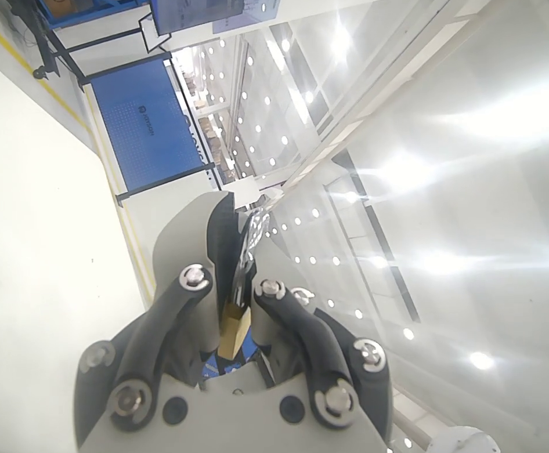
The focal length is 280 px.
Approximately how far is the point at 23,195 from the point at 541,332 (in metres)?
5.258

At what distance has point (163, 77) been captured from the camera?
10.366ft

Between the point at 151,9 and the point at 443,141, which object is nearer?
the point at 151,9

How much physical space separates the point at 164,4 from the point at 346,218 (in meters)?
4.720

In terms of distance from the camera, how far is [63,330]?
29.8 cm

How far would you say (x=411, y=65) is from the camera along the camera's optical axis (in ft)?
13.287

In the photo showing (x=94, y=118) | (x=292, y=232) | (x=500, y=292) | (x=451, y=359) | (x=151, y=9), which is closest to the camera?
(x=151, y=9)

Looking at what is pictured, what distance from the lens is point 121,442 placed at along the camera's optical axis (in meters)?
0.052

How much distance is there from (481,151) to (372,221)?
198.8 centimetres

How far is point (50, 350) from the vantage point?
0.265m

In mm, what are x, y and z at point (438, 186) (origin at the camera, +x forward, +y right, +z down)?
(4296, 2413, -592)

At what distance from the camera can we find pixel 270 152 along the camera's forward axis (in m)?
6.397

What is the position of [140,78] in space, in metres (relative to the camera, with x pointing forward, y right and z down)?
(3.091, -1.599, -1.790)

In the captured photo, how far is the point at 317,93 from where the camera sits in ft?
16.391

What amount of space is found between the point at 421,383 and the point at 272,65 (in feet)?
21.314

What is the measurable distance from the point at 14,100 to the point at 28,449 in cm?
42.0

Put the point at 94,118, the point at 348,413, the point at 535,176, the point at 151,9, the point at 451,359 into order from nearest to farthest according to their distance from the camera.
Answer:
the point at 348,413 → the point at 151,9 → the point at 94,118 → the point at 535,176 → the point at 451,359

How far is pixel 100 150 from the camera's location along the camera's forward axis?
295.7cm

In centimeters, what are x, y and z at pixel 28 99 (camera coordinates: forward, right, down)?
(37.0, -37.9, -19.7)

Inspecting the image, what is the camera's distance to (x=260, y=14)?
313.3 cm

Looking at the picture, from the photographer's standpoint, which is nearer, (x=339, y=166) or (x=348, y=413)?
(x=348, y=413)

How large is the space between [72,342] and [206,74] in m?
6.198
